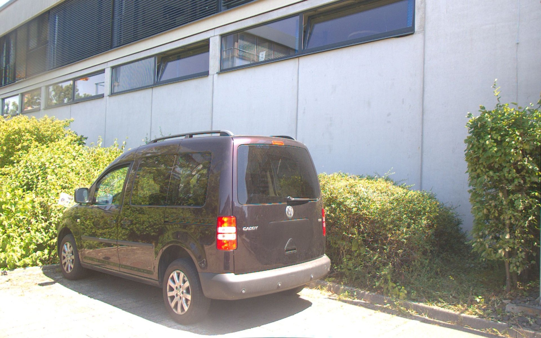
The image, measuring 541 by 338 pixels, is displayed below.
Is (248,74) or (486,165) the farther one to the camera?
(248,74)

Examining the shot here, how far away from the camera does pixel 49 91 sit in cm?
1966

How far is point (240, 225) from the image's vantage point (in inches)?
168

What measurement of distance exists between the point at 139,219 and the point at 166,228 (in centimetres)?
43

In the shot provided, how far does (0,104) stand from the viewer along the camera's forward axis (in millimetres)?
23547

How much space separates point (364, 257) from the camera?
5863 mm

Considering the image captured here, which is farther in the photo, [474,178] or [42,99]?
[42,99]

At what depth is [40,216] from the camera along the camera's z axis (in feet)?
23.7

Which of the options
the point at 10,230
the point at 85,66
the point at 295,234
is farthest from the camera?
the point at 85,66

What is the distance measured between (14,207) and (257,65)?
610 cm

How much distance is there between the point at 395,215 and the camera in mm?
5517

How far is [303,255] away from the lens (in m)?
4.65

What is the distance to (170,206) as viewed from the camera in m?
4.67

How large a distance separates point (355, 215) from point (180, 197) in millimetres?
2280

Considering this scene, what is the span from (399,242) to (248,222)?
2.21 m

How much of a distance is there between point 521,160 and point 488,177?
1.37 ft

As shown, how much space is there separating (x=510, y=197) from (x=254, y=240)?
285cm

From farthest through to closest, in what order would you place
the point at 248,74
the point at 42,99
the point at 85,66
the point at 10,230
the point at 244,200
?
the point at 42,99, the point at 85,66, the point at 248,74, the point at 10,230, the point at 244,200

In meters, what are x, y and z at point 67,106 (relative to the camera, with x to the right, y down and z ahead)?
(-8.21, -2.27, 18.00)

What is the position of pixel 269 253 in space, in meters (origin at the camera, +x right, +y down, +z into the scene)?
(-0.05, 0.81, 4.45)

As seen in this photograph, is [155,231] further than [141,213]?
No

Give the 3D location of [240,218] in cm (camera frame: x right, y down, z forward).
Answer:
(-32, 47, 433)

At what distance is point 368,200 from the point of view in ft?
18.9
